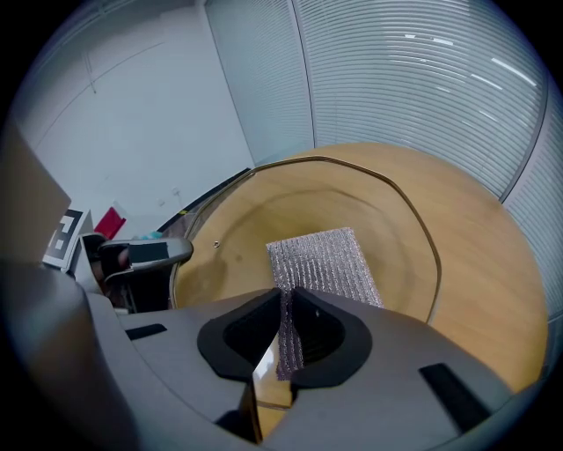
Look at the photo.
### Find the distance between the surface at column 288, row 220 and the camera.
23cm.

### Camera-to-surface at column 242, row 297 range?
8cm.

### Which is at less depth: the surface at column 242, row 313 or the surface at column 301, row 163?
The surface at column 242, row 313.

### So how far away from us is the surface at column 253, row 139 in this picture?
133cm.

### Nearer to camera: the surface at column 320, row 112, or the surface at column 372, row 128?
The surface at column 372, row 128.

